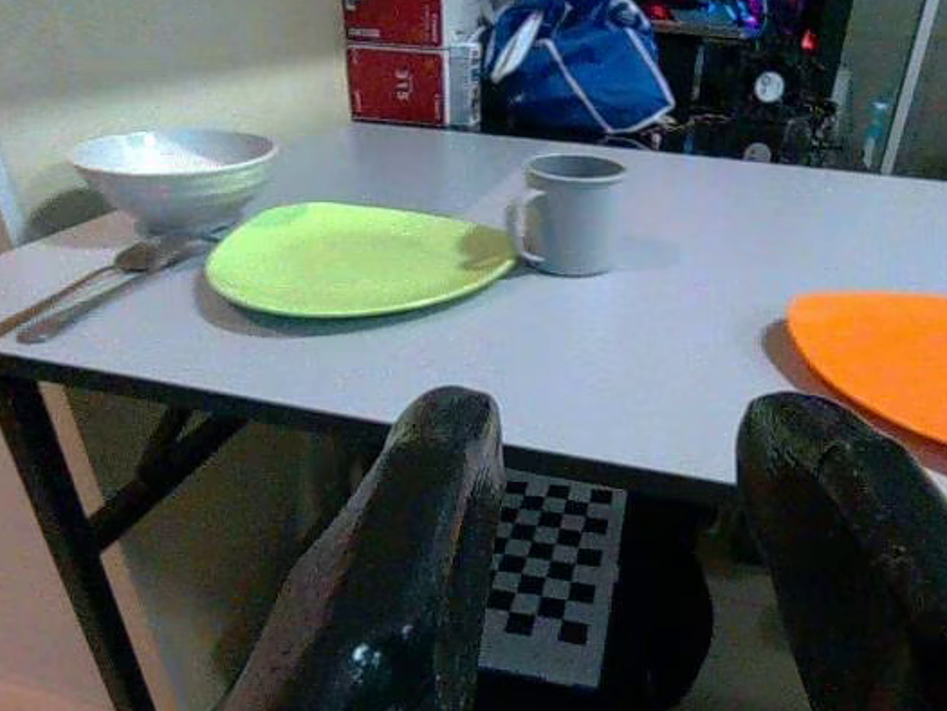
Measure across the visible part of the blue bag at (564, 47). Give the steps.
True span ≈ 24.2 cm
Endpoints: (484, 41), (657, 55)
Span in pixels = √((657 − 484)² + (55 − 41)²) = 174 px
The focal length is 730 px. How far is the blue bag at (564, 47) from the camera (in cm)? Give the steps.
Depth = focal length × true span / span in pixels = 730 × 24.2 / 174 = 101.5 cm
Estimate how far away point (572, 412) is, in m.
0.386
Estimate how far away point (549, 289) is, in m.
0.521
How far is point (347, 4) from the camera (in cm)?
97.2
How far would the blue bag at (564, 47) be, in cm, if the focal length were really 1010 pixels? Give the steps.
Depth = focal length × true span / span in pixels = 1010 × 24.2 / 174 = 140.5 cm
